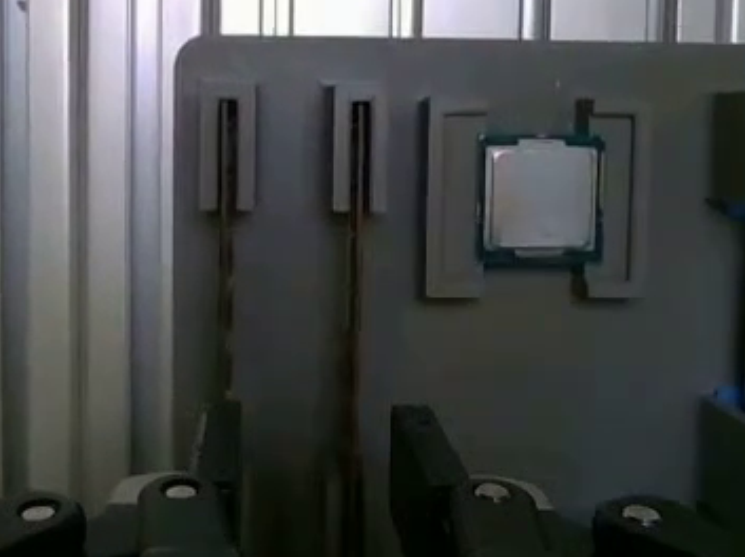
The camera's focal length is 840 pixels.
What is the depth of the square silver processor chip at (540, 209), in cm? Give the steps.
Real span: about 3.4 cm
Opposite edges: (540, 138), (540, 256)
Apparent span = 256 - 138 = 118 px
Depth = focal length * real span / apparent span = 840 * 3.4 / 118 = 24.2 cm
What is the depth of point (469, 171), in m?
0.24
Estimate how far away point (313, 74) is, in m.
0.24
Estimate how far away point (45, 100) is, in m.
0.25
